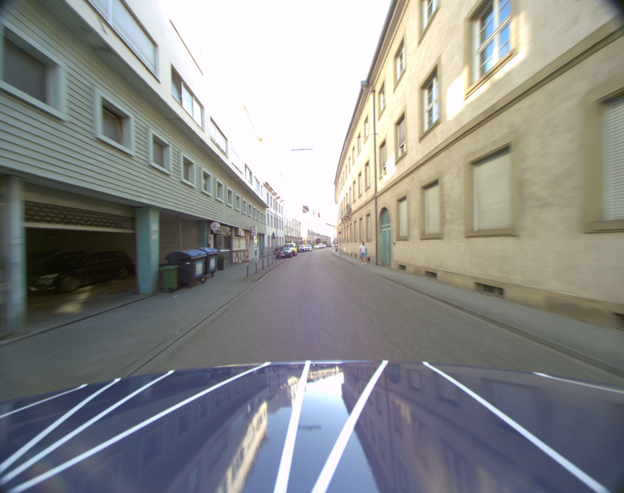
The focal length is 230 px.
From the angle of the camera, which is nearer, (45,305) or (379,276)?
(45,305)

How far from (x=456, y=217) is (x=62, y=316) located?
11709mm

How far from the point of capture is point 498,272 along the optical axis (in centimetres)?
584

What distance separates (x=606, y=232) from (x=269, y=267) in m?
15.1

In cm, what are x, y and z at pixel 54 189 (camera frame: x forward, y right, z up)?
(463, -533, 118)

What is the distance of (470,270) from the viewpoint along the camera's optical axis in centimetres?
681

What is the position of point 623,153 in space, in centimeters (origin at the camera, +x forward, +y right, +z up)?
(375, 502, 150)

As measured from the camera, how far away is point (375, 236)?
54.2 ft

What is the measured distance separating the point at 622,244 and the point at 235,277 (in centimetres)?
1215

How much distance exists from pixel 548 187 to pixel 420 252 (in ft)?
17.9

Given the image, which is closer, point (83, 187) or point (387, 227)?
point (83, 187)

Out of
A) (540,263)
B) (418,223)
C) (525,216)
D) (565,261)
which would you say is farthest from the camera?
(418,223)

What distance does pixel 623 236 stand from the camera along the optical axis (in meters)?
3.59

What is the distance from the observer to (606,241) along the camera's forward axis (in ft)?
12.5

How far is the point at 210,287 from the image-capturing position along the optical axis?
31.1 feet

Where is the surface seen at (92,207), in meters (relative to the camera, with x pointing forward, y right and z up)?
(6.12, -5.99, 1.07)

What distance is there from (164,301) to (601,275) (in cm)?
1027

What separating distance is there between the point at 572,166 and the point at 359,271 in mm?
10547

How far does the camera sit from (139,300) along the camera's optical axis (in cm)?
758

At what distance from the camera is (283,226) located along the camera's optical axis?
43462 millimetres

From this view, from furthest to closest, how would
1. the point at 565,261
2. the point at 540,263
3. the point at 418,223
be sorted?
the point at 418,223, the point at 540,263, the point at 565,261

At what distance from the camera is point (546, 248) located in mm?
4743
